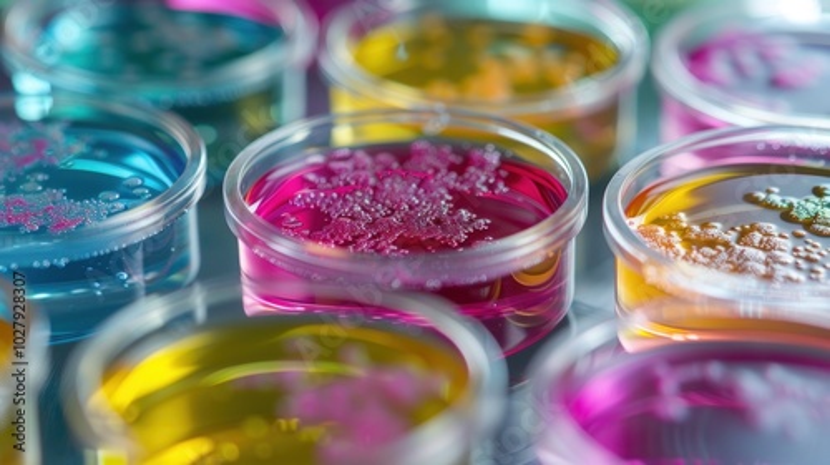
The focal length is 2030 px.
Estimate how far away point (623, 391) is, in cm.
29.5
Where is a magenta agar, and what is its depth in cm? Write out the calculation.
Pixel: (422, 223)
Edge pixels: (249, 190), (568, 266)
Size in pixels = sqrt((568 - 249)^2 + (266 - 190)^2) = 328 px
Actual size ≈ 5.3 cm
Distance = focal length * actual size / size in pixels = 2030 * 5.3 / 328 = 32.8 cm
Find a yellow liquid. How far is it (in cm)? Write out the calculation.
Pixel: (492, 75)
Edge pixels: (356, 45), (615, 102)
Size in pixels = sqrt((615 - 356)^2 + (102 - 45)^2) = 265 px
Actual size ≈ 5.0 cm
Distance = focal length * actual size / size in pixels = 2030 * 5.0 / 265 = 38.3 cm
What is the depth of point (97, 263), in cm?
31.9
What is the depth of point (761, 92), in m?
0.374
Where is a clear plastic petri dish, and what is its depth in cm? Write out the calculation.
Pixel: (414, 213)
Edge pixels: (224, 193), (576, 233)
Size in pixels = sqrt((576 - 224)^2 + (233 - 193)^2) = 354 px
Actual size ≈ 5.7 cm
Distance = focal length * actual size / size in pixels = 2030 * 5.7 / 354 = 32.7 cm
